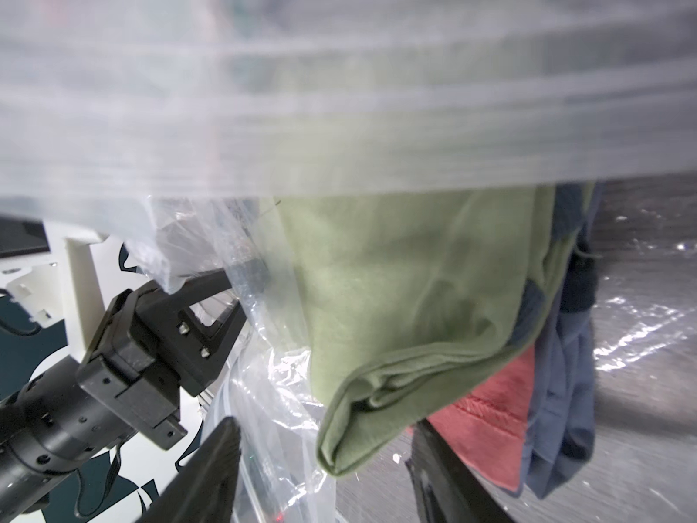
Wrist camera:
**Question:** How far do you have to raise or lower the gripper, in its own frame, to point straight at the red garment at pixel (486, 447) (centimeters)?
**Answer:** It's 2.6cm down in the gripper's frame.

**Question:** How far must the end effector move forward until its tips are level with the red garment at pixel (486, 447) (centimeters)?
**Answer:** Approx. 1.1cm.

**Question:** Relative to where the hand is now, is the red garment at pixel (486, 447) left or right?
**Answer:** The red garment at pixel (486, 447)? right.

